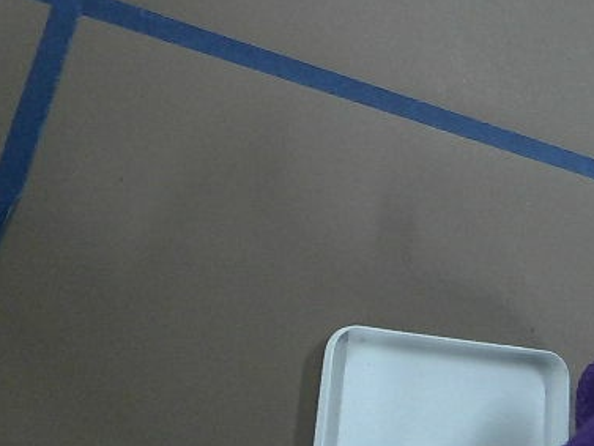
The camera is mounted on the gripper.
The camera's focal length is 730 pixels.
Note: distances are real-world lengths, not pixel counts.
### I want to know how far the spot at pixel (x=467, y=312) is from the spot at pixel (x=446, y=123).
0.08 m

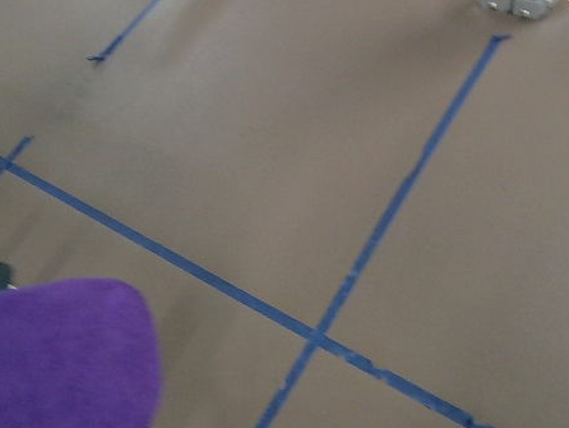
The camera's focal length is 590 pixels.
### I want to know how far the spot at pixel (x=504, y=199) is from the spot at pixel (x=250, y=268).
0.22 m

